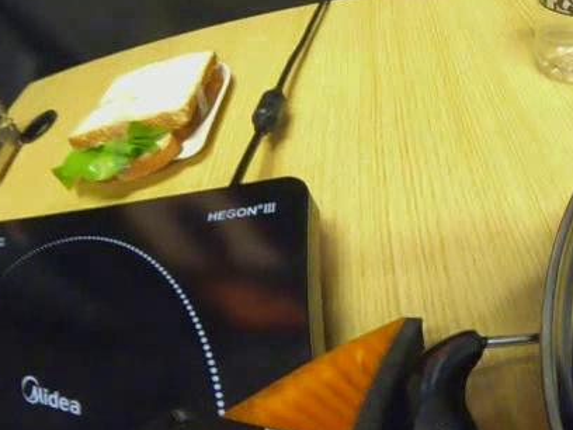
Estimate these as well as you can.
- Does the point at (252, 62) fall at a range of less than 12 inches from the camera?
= no
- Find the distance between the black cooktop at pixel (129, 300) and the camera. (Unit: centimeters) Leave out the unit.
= 18.9
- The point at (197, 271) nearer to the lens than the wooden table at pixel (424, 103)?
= yes
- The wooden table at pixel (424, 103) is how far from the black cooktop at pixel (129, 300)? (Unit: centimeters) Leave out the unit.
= 22.2
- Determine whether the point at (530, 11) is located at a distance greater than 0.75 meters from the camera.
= no
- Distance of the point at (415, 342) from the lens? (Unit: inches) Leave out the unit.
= 5.4
